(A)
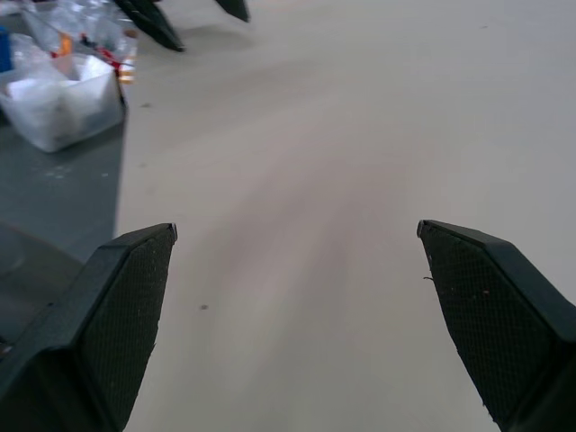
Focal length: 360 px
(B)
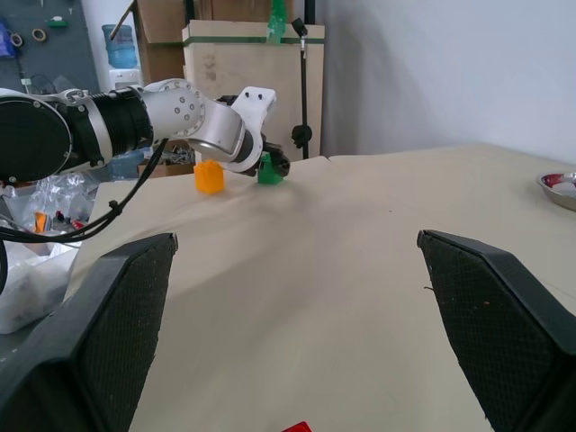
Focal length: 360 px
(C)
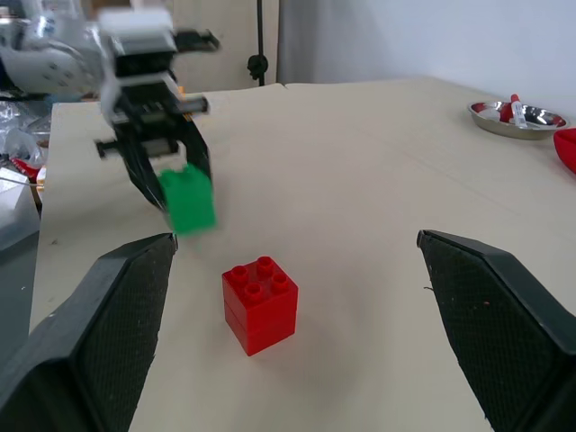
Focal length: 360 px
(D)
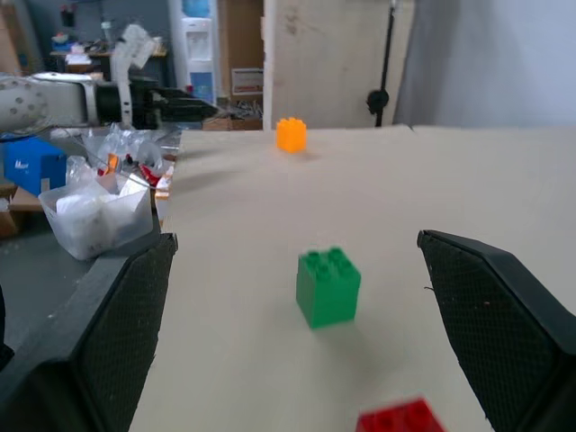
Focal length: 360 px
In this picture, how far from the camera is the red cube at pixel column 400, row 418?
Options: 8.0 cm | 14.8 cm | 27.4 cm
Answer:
14.8 cm
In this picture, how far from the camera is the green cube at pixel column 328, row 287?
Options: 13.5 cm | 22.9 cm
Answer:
22.9 cm
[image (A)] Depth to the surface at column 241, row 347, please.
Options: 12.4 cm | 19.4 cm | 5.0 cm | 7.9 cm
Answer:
12.4 cm
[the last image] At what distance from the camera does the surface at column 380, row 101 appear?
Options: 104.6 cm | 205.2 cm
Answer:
104.6 cm
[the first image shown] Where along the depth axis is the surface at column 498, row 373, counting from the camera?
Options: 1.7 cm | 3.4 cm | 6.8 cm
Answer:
6.8 cm
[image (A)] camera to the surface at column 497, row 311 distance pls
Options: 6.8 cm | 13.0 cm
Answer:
6.8 cm
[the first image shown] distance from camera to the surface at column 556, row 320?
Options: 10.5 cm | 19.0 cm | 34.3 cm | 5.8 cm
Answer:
5.8 cm
